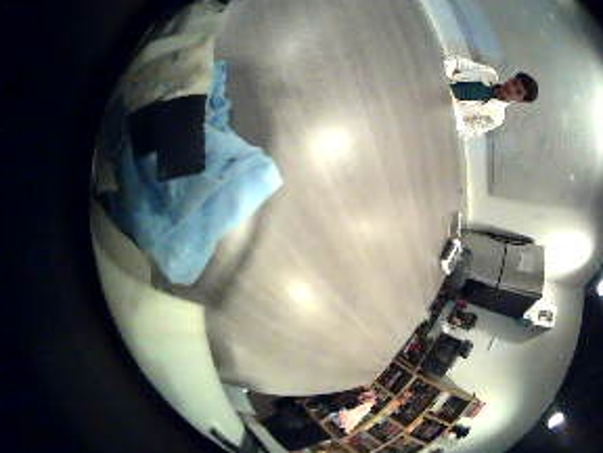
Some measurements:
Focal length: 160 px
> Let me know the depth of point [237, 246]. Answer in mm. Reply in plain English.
The distance from the camera to point [237, 246] is 224mm.
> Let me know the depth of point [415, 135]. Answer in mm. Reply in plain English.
The distance from the camera to point [415, 135] is 290mm.
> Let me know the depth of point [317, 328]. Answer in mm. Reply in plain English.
The distance from the camera to point [317, 328] is 311mm.
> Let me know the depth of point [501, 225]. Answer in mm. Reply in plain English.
The distance from the camera to point [501, 225] is 850mm.
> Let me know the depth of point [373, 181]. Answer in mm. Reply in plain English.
The distance from the camera to point [373, 181] is 276mm.
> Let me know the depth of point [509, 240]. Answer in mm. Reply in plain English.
The distance from the camera to point [509, 240] is 777mm.
